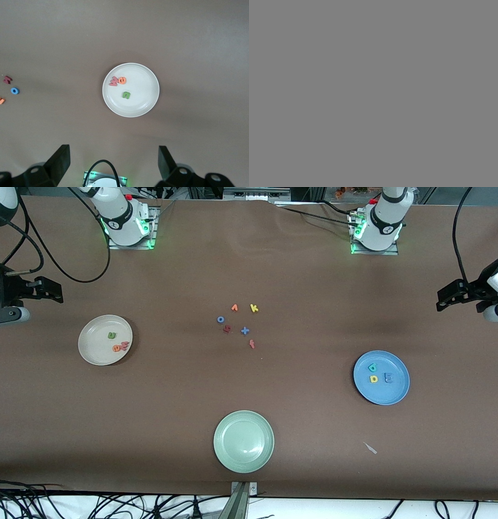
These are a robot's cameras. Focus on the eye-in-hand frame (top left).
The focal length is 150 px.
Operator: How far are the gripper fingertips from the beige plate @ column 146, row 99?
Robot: 0.399 meters
